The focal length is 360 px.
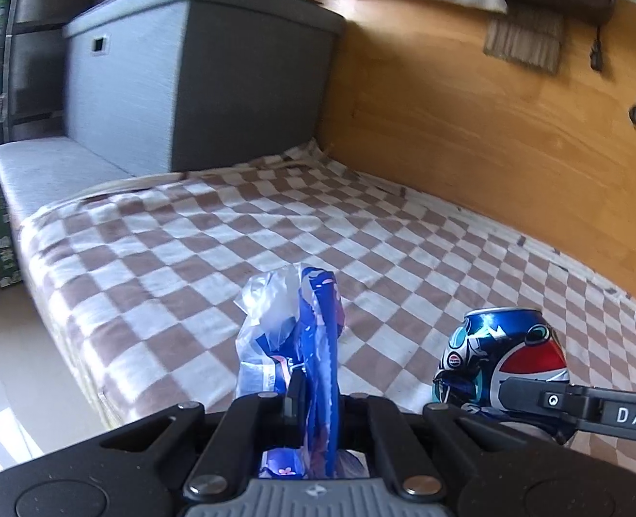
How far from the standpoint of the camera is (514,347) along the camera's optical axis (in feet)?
0.592

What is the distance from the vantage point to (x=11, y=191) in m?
0.473

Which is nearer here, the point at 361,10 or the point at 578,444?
the point at 578,444

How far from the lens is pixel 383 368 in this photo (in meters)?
0.278

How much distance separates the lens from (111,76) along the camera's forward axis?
0.569 metres

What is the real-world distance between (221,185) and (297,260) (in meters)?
0.212

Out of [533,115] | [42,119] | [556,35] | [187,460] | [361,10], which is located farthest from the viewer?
[42,119]

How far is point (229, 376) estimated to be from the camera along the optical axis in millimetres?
238

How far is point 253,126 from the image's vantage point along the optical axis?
60.3 cm

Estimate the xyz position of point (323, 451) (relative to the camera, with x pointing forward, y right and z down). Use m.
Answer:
(0.100, 0.002, 0.059)

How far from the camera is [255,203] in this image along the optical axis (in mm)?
527

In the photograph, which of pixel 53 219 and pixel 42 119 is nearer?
pixel 53 219

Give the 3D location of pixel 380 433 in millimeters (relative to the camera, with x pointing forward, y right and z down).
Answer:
(77, 15, 41)

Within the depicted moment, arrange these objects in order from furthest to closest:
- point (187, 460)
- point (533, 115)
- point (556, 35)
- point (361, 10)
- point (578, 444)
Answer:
point (361, 10) → point (533, 115) → point (556, 35) → point (578, 444) → point (187, 460)

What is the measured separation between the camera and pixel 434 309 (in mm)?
370

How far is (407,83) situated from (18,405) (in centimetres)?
116.6

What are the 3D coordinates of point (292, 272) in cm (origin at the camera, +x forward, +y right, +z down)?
(14.4, -1.0, 0.6)

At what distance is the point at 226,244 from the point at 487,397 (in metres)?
0.316

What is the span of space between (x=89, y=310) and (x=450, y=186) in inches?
23.50

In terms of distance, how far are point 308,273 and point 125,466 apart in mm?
98

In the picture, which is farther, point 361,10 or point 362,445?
point 361,10

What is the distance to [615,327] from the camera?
1.358 feet

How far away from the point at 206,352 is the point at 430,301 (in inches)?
9.69
